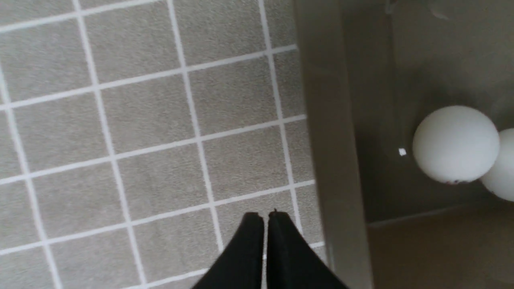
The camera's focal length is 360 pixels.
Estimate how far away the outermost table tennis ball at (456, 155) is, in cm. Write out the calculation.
Physical size ≈ 4.0 cm
Edges: (456, 106), (456, 183)
Apparent size = 183 - 106 = 77 px
Distance from the camera = focal length × physical size / apparent size = 360 × 4.0 / 77 = 18.7 cm
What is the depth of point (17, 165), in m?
0.201
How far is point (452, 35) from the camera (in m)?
0.202
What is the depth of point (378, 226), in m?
0.216
